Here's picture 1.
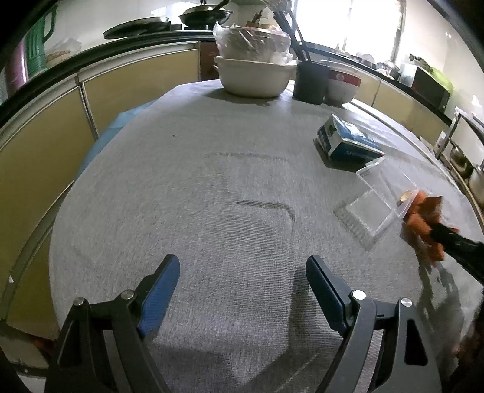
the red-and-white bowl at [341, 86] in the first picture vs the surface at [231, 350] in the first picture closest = the surface at [231, 350] in the first picture
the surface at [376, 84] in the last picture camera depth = 34.0 inches
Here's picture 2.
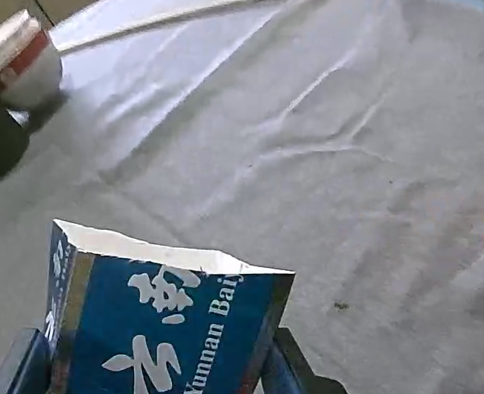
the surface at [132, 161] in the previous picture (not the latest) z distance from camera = 7.3 inches
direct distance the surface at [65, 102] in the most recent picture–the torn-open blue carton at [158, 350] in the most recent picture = 19.8 inches
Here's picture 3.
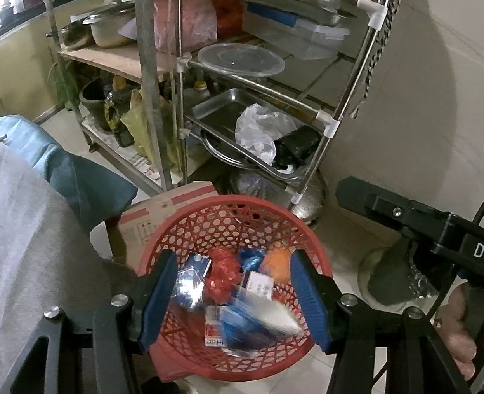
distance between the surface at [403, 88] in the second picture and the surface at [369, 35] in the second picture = 3.5 inches
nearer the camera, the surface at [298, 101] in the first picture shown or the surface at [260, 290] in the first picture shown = the surface at [260, 290] in the first picture shown
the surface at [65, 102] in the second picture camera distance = 21.4 inches
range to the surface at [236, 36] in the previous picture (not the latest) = 20.2 inches
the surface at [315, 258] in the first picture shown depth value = 4.2 inches
